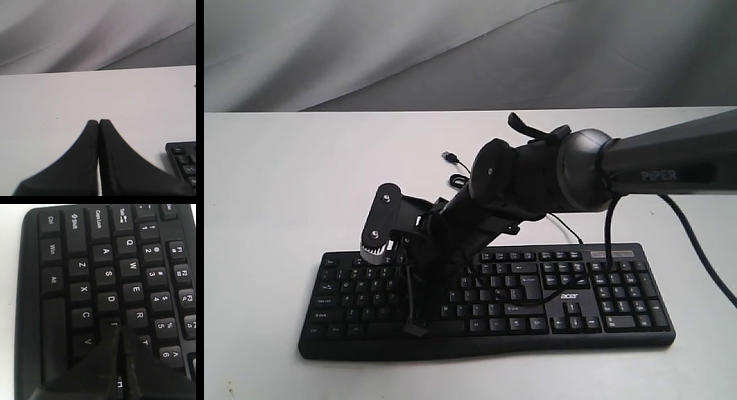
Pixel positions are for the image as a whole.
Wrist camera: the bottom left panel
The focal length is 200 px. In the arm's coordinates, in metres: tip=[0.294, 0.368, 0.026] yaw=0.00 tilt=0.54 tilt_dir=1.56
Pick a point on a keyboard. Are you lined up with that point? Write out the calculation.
Keyboard: at (32, 326)
Going straight down, the gripper lands at: (119, 348)
Error right in the picture ~ -0.062 m
Error up in the picture ~ 0.013 m
Picture right, in the arm's axes = (cos(yaw), sin(yaw)) = (cos(0.00), sin(0.00)) = (1.000, 0.000)
Picture up, in the arm's axes = (-sin(yaw), cos(yaw)) = (0.000, 1.000)
Move = error right * picture right + error up * picture up = -0.062 * (1.000, 0.000) + 0.013 * (0.000, 1.000) = (-0.062, 0.013) m
Target = tip + move = (0.294, 0.368) + (-0.062, 0.013) = (0.232, 0.381) m
Length of the move = sqrt((-0.062)**2 + 0.013**2) = 0.063 m
Lined up (within 0.02 m)? 0.063 >= 0.02, so no
